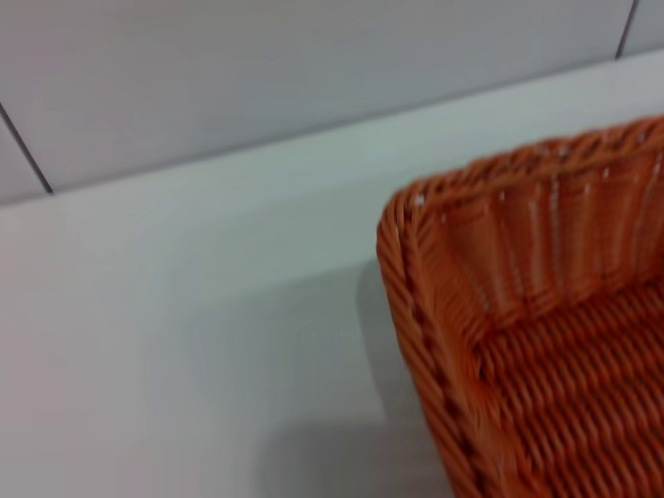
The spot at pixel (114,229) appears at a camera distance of 0.431 metres.
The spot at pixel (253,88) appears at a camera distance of 0.412 metres.
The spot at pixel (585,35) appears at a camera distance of 0.481 metres.
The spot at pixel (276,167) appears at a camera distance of 0.455 metres.
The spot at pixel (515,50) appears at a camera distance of 0.470 metres.
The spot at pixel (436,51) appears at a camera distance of 0.443 metres.
